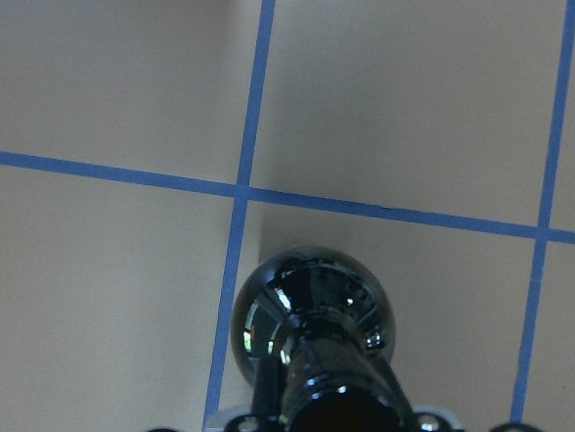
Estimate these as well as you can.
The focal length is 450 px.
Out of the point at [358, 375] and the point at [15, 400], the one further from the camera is the point at [15, 400].
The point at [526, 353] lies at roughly 35.9 cm from the camera.
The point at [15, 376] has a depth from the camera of 33.5 cm.
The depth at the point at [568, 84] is 36.1 cm.
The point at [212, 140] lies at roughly 34.4 cm from the camera.
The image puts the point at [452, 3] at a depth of 35.6 cm.
